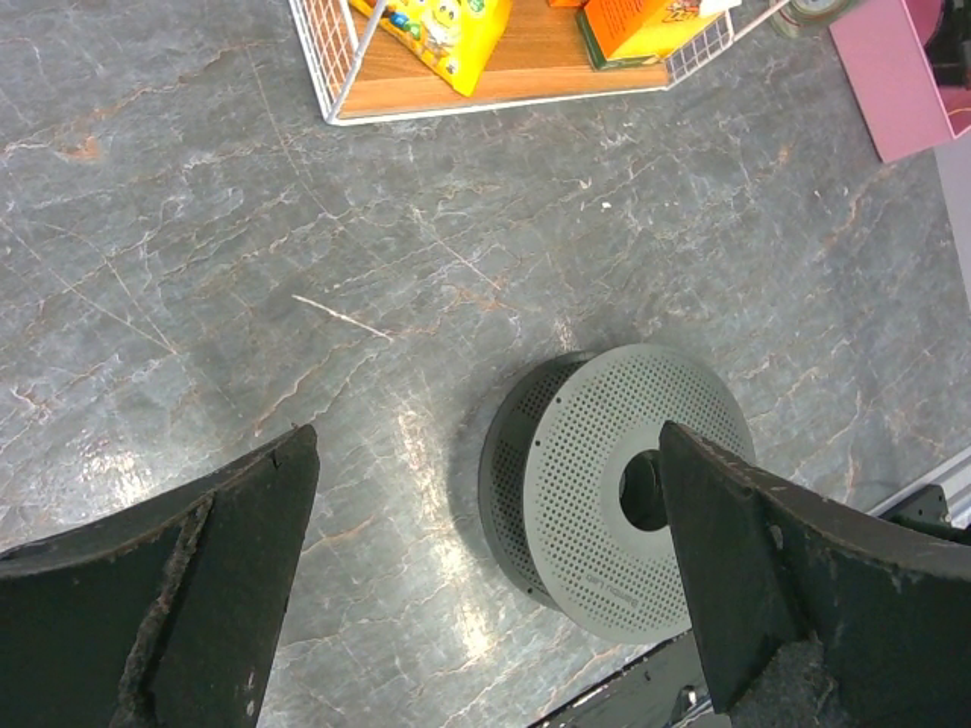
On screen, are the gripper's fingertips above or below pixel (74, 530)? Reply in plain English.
The gripper's fingertips appear above pixel (74, 530) in the image.
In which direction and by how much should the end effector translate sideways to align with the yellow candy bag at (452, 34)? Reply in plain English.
Lining my fingers up with the yellow candy bag at (452, 34) takes a sideways move of 0.023 m to the left.
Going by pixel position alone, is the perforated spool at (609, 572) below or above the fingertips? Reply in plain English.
In the picture, the perforated spool at (609, 572) is below the fingertips.
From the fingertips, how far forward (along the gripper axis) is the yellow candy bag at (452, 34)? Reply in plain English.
The remaining forward travel before the fingers are even with the yellow candy bag at (452, 34) is 0.335 m.
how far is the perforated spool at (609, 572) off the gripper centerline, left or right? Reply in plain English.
With respect to the gripper tips, the lateral displacement of the perforated spool at (609, 572) is 0.075 m to the right.
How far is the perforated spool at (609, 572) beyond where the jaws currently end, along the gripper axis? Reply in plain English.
Counting only the direction the gripper points, the perforated spool at (609, 572) is ahead of the jaw tips by 0.062 m.
